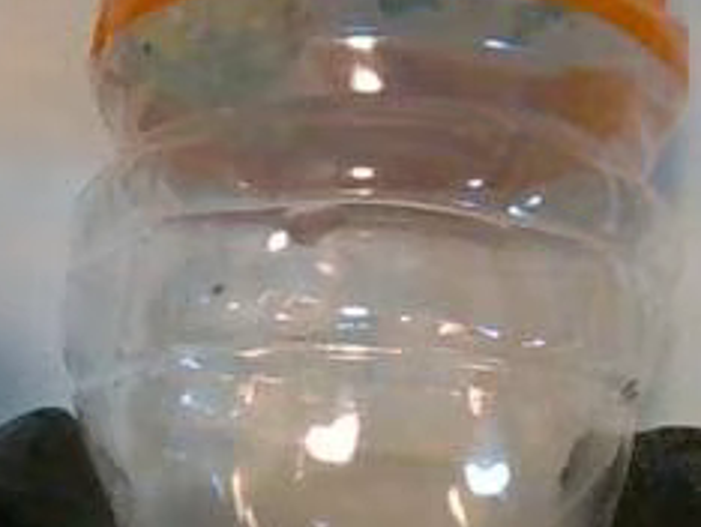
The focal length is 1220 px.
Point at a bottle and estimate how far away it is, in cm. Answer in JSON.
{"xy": [372, 259], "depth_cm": 9.1}
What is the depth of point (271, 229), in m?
0.092
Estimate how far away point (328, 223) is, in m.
0.091
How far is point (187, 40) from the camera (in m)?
0.094
